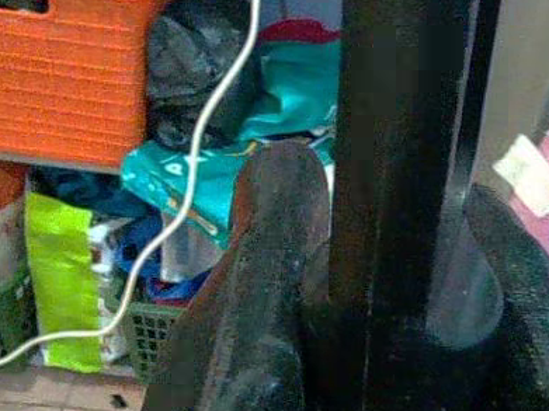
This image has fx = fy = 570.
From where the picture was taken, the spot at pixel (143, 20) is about 586 mm away.
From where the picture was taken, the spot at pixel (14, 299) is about 845 mm away.
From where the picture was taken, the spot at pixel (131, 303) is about 799 mm away.
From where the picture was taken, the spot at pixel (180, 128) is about 665 mm away.
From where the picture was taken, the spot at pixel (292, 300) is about 64 mm away.
